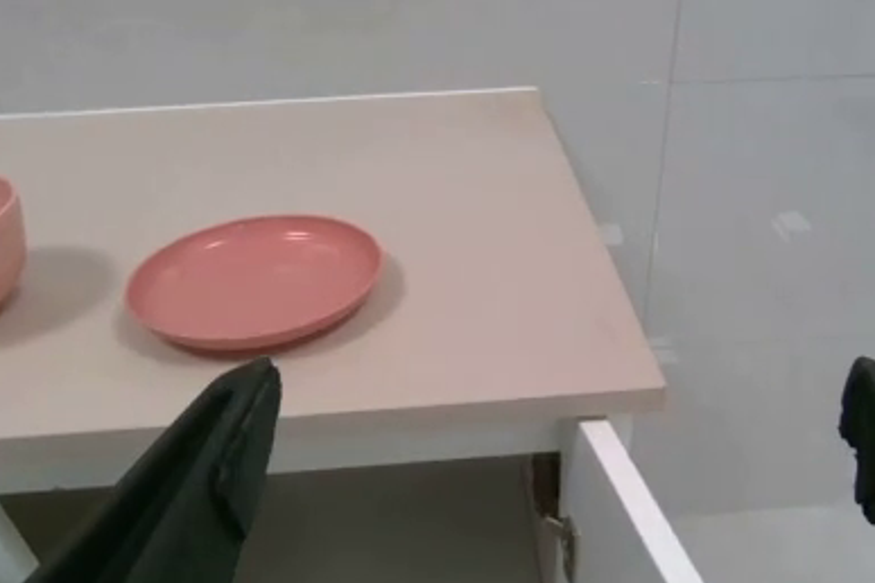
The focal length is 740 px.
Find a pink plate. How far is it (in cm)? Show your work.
Location: (263, 279)
Edge pixels: (126, 293), (379, 273)
Size in pixels = sqrt((379 - 126)**2 + (293 - 273)**2) = 254 px
Real size ~ 16.5 cm
Depth = focal length * real size / size in pixels = 740 * 16.5 / 254 = 48.1 cm
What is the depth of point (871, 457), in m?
0.112
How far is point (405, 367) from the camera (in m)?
0.430
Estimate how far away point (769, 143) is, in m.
0.940
